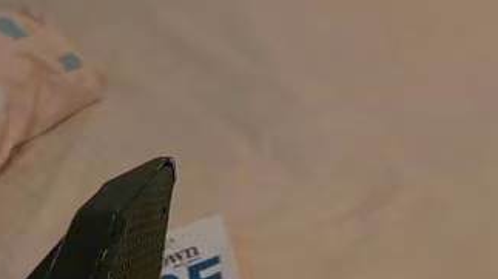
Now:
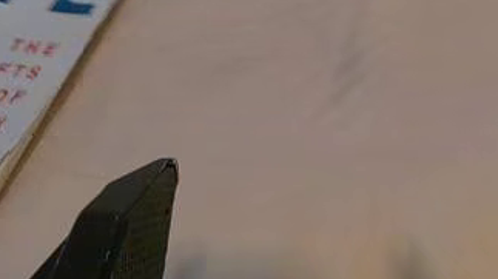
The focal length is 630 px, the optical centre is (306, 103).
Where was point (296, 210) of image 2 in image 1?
out of view
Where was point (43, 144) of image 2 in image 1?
out of view
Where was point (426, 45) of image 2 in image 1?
out of view
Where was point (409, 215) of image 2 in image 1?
out of view
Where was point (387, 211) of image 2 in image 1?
out of view
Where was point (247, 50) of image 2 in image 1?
out of view
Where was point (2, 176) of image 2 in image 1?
out of view
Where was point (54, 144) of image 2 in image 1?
out of view
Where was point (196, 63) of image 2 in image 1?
out of view
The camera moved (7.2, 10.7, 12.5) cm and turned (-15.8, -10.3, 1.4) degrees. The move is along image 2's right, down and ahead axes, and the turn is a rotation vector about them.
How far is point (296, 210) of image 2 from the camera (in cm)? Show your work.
In image 1: out of view, so can't triangulate
Depth by eye ≈ 22.1 cm
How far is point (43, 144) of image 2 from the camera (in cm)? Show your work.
In image 1: out of view, so can't triangulate
Depth by eye ≈ 25.0 cm
